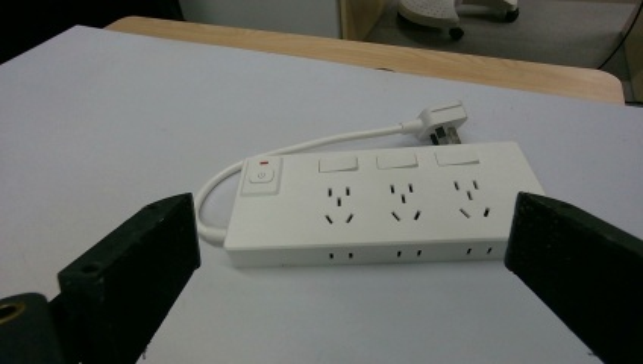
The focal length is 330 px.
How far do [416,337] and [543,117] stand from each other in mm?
236

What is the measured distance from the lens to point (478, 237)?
0.20 m

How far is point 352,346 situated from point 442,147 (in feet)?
0.51

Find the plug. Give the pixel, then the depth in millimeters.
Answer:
[443, 120], 264 millimeters

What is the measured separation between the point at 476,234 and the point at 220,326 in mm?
168

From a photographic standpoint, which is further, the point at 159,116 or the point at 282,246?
the point at 159,116

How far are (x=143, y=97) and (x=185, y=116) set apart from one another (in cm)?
8.1

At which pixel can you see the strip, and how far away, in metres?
(379, 205), 0.222 metres

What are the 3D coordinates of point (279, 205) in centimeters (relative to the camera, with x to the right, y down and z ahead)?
(-2.9, 1.7, 23.1)

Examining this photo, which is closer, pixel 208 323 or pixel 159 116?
pixel 208 323

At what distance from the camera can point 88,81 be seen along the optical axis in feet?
1.45

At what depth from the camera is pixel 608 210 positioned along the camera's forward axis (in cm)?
22.9

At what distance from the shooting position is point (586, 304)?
0.07 metres

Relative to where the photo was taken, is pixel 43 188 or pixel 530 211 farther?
pixel 43 188

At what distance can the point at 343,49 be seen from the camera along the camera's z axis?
464mm

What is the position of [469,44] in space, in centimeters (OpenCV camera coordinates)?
(73.1, -67.4, 161.4)

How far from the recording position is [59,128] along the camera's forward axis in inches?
14.66

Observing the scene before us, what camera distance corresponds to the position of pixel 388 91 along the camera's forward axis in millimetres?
348

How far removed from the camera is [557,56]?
4.823 ft
